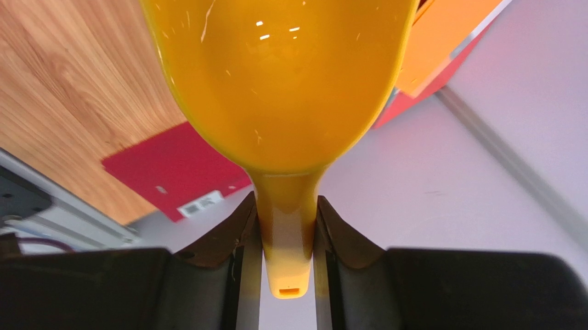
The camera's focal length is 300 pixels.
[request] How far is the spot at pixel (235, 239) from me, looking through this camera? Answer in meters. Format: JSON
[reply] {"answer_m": 0.085}
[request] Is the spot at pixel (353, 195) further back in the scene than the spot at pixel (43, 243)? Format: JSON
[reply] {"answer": true}
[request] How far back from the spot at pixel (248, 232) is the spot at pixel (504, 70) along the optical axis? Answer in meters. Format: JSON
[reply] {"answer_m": 0.491}
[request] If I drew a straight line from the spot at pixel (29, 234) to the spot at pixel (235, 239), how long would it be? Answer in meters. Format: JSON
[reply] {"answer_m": 0.390}
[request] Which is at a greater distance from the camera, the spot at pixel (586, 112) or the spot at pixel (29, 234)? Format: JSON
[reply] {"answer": "spot at pixel (586, 112)"}
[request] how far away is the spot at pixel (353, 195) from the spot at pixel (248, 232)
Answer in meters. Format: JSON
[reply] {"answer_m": 0.507}
